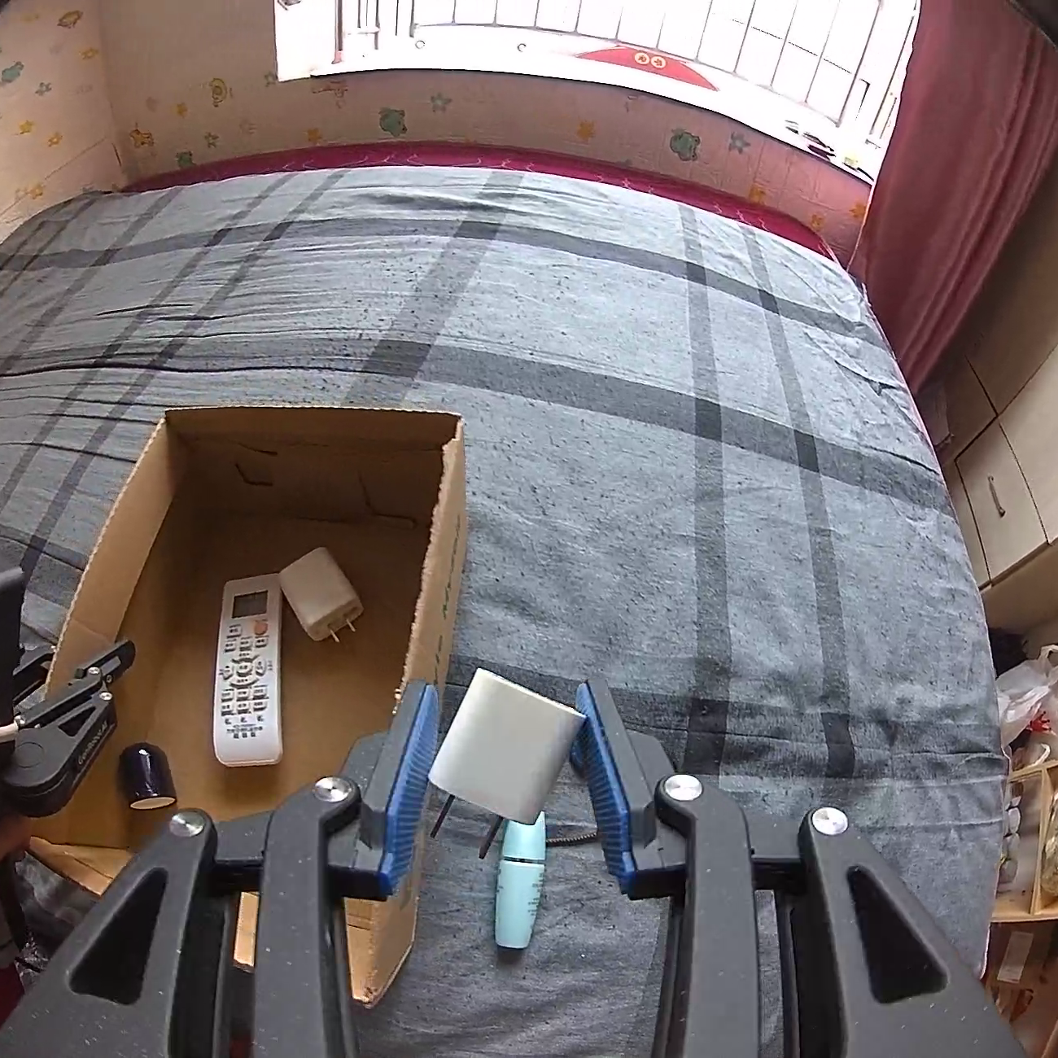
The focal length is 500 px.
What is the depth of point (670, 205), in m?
0.655
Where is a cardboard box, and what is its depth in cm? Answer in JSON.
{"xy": [229, 494], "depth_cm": 34.6}
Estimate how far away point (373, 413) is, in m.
0.274
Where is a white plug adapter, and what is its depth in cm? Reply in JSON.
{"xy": [505, 747], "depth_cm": 10.8}
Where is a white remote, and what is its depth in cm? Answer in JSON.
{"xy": [247, 670], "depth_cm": 28.4}
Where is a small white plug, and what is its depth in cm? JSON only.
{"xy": [324, 601], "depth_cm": 30.6}
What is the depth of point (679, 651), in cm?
33.3
